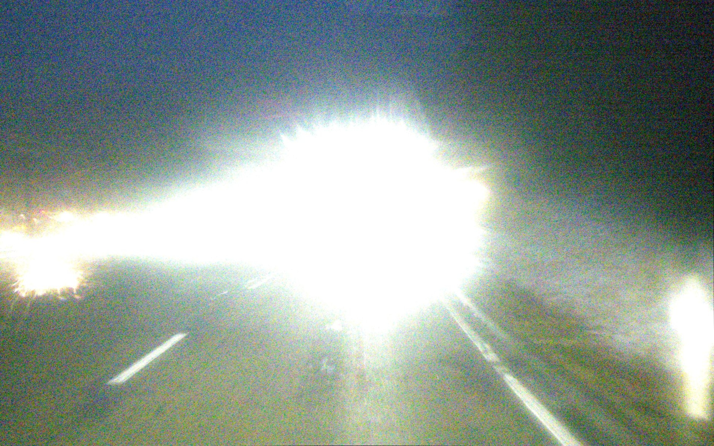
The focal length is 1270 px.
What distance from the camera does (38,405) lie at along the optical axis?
9.58 m

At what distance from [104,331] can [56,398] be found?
494 cm

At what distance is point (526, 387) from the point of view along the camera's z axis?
35.5 feet

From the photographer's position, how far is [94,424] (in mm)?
8765

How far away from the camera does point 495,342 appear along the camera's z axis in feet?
47.8

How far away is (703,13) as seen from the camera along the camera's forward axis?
22694 mm

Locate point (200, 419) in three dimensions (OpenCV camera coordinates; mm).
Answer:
(-1108, 1442, 9190)

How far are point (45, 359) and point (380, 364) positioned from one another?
322 cm

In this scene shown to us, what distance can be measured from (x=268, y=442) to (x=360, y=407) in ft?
4.98

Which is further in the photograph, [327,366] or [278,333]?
[278,333]

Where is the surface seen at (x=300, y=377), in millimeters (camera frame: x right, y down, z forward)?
(-473, 1368, 11056)

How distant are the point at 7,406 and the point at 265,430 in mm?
2208

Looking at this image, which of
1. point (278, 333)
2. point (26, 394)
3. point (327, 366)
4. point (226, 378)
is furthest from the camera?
point (278, 333)

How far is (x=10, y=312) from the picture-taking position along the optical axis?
17.3m

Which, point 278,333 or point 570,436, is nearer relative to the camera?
point 570,436

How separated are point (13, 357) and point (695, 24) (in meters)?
16.3

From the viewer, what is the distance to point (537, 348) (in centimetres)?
1286

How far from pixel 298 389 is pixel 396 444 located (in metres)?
2.51

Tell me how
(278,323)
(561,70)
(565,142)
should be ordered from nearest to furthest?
(278,323)
(561,70)
(565,142)

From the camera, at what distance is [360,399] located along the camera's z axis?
9805 millimetres

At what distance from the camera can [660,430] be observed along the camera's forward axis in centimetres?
806

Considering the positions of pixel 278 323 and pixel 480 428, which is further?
pixel 278 323

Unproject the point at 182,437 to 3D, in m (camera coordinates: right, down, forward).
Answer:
(-1.11, 1.41, 8.22)
